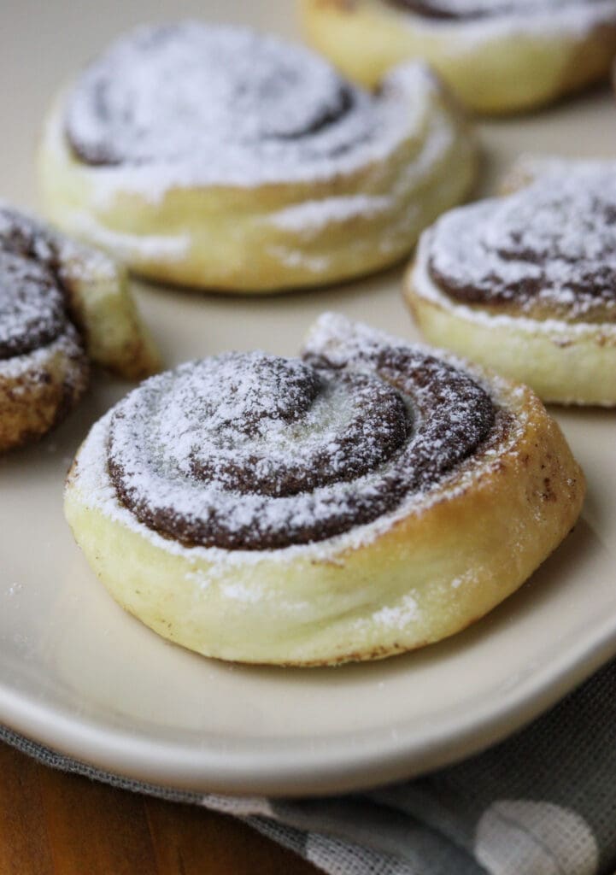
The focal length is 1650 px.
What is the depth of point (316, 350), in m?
0.29
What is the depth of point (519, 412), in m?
0.27
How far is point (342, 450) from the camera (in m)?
0.26
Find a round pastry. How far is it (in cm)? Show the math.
Position in the image: (320, 497)
Endpoints: (68, 518), (583, 479)
Size in the image = √((583 − 68)² + (518 − 479)²) = 516 px
True size ≈ 8.0 cm
Distance from the camera = focal length × true size ÷ size in the image = 1650 × 8.0 ÷ 516 = 25.6 cm
